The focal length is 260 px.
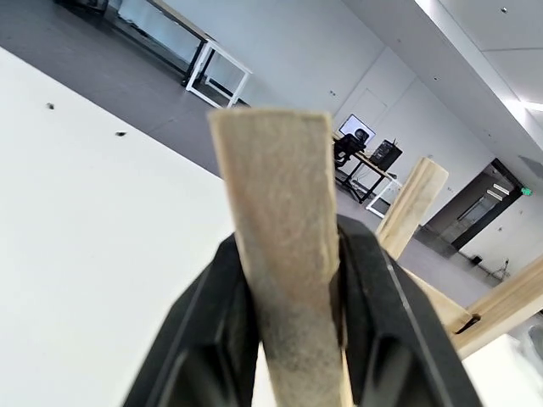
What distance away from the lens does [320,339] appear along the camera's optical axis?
0.069 m

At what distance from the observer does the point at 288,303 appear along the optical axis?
0.066 m

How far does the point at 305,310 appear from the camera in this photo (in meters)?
0.066

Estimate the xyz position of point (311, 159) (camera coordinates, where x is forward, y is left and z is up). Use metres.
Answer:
(0.060, -0.007, 0.013)

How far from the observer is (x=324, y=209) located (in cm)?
6.2

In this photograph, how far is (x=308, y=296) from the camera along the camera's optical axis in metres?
0.065

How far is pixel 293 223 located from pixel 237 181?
0.056 feet

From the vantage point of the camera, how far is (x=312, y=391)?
0.078 metres

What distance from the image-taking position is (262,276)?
2.54 inches

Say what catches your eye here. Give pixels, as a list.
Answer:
- white ceiling (476,42)
- strip light (529,106)

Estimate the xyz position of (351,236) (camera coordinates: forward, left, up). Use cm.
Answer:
(7.1, -1.9, -0.5)

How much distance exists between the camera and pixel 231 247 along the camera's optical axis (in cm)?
7.2

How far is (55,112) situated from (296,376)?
0.515m

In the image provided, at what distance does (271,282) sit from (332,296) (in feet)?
0.052
